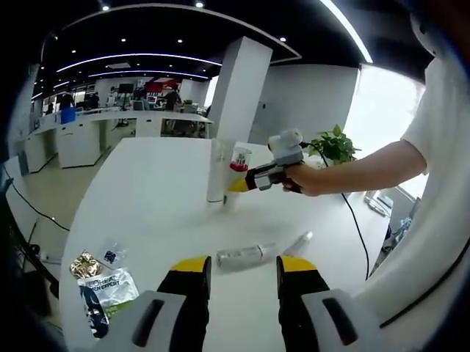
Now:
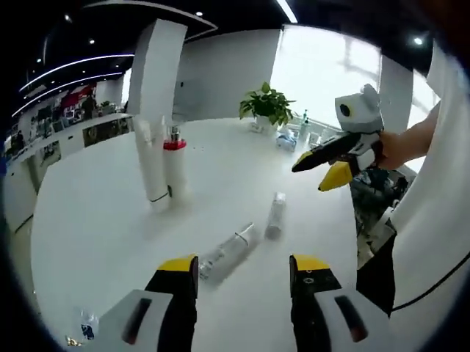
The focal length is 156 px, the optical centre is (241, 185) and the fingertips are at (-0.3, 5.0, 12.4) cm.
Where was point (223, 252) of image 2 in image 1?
[242, 253]
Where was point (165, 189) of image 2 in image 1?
[221, 197]
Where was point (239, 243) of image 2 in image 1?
[257, 254]
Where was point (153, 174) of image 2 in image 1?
[215, 183]
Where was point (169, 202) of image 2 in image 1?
[221, 206]
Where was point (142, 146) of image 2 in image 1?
[214, 159]
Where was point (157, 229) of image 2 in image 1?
[202, 223]
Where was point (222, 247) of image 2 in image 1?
[243, 250]
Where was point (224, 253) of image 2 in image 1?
[242, 254]
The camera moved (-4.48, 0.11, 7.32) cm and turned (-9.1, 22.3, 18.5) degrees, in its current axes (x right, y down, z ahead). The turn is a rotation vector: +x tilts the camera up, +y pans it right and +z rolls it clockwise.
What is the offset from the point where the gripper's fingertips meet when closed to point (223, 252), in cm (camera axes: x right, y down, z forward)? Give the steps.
In image 1: (242, 253)
Lens distortion: too large to triangulate
Depth ~ 20.2 cm
Right of the camera ~ -2.5 cm
Down from the camera ~ 9.3 cm
From the fingertips = (right, down, depth) - fingertips = (-2.5, 9.3, 20.2) - (-0.3, 5.0, 12.4) = (-2.2, 4.3, 7.8) cm
Between the fingers? no
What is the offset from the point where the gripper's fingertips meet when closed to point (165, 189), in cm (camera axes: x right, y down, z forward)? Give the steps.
In image 1: (221, 197)
Lens distortion: too large to triangulate
Depth ~ 28.3 cm
Right of the camera ~ -15.2 cm
Down from the camera ~ 0.8 cm
From the fingertips = (right, down, depth) - fingertips = (-15.2, 0.8, 28.3) - (-0.3, 5.0, 12.4) = (-14.9, -4.2, 15.9) cm
Between the fingers? no
